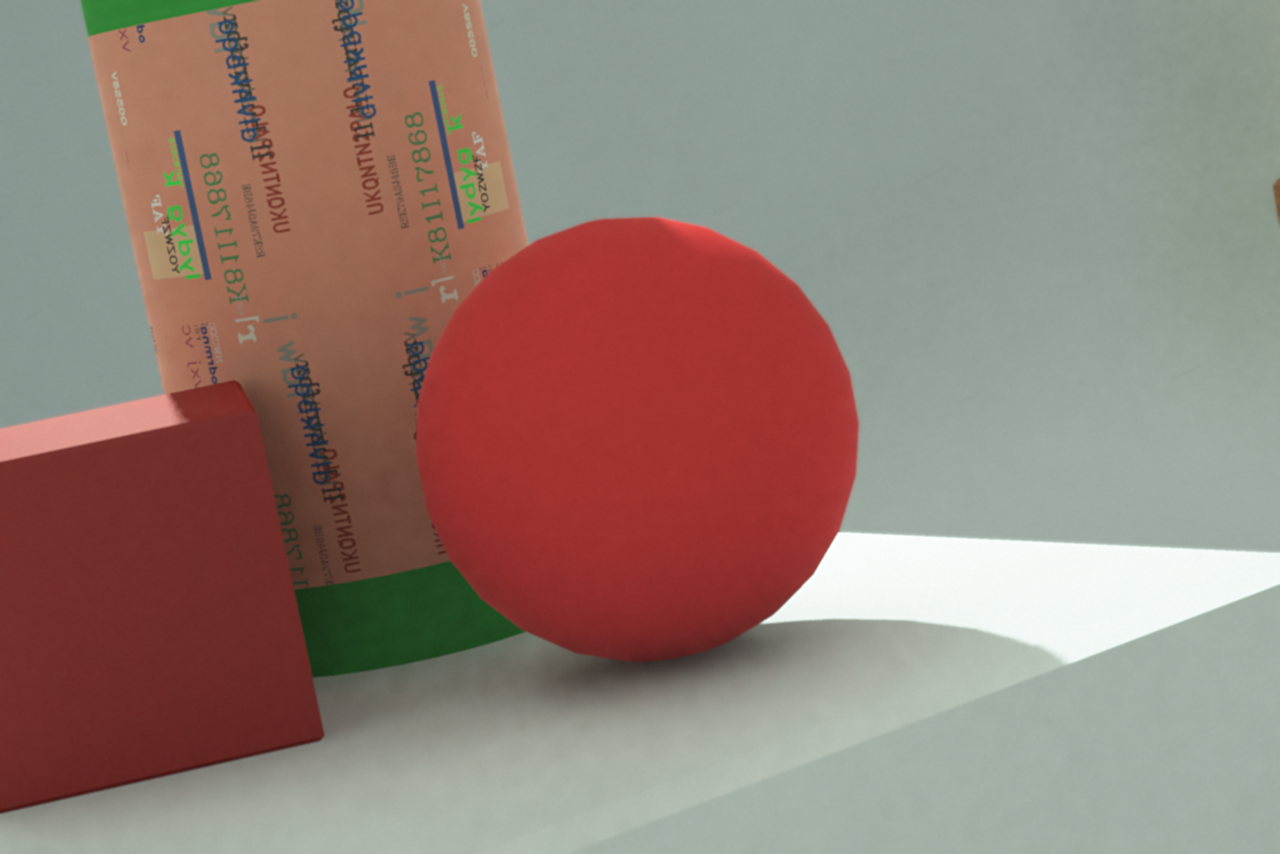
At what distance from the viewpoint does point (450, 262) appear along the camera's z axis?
50.9cm

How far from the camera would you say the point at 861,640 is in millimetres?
462

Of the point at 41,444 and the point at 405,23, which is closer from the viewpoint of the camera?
the point at 41,444

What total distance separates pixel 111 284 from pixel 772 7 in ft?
3.92

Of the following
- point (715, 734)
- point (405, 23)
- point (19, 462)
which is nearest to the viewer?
point (715, 734)

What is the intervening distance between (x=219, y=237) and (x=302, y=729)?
0.285 feet

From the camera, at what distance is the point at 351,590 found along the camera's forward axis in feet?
1.67

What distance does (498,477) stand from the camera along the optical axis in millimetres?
448

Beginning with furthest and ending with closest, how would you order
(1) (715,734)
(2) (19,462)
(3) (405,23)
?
(3) (405,23), (2) (19,462), (1) (715,734)

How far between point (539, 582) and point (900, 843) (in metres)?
0.07

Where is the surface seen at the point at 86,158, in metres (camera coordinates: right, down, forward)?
(-0.837, -0.406, 4.757)

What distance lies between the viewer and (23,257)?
4.85m

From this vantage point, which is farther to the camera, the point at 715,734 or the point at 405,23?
the point at 405,23

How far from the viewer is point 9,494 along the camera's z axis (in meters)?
0.45

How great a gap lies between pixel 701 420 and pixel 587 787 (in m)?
0.06

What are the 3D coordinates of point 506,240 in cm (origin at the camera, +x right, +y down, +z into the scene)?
(-2.2, -3.1, 52.1)

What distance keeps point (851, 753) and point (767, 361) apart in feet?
0.23

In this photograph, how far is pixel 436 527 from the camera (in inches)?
18.40

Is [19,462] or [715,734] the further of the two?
[19,462]

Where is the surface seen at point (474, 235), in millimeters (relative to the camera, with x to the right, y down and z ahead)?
(-27, -31, 513)

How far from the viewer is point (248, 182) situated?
1.642ft

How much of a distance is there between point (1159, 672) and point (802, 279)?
3.84 meters

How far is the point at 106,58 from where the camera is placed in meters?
0.51
